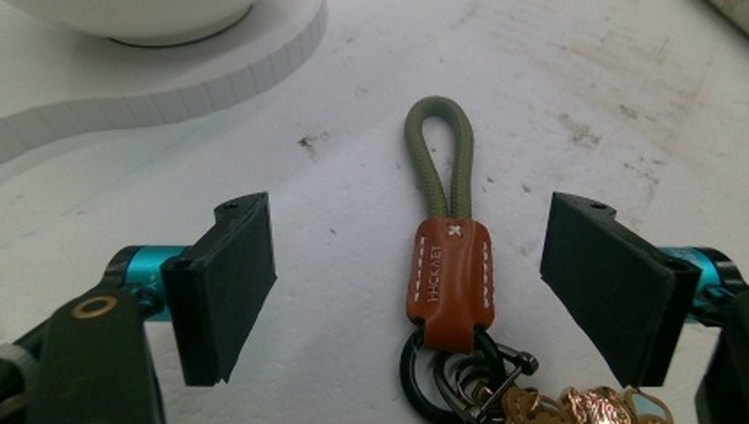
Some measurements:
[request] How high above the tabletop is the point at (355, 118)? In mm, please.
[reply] The point at (355, 118) is 0 mm above the tabletop.
